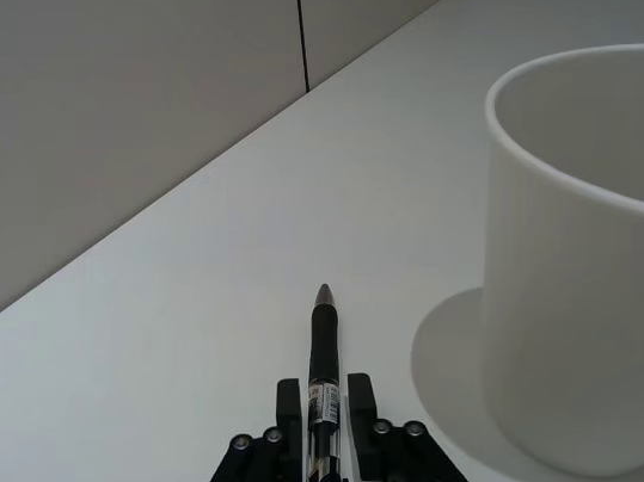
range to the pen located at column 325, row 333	195 millimeters
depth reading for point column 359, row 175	309 millimeters
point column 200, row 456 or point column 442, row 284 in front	point column 200, row 456
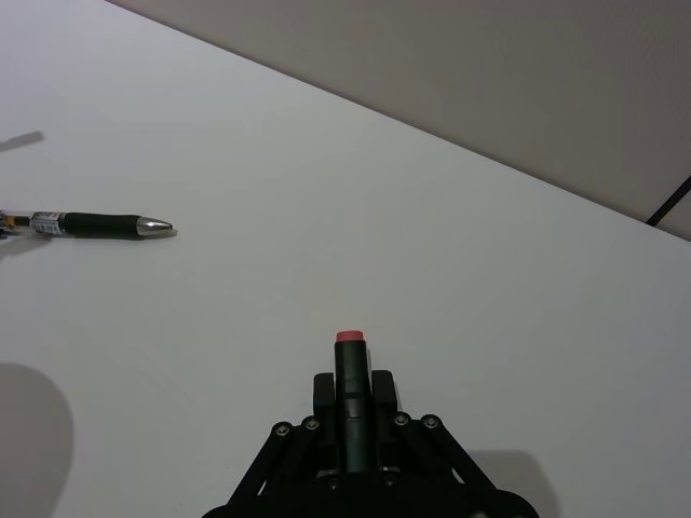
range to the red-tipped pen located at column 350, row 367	166 millimeters
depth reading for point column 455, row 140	268 millimeters
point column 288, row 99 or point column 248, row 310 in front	point column 248, row 310
